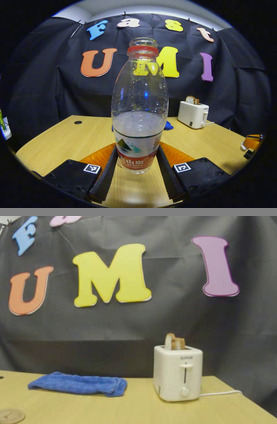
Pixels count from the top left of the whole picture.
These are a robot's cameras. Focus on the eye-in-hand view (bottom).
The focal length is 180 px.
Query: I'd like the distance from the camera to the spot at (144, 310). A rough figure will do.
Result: 74 cm
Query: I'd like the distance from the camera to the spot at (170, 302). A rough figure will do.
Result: 71 cm
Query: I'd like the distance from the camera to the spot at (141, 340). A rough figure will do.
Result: 72 cm
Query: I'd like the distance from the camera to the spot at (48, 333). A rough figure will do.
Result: 80 cm
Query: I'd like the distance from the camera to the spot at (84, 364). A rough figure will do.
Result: 75 cm
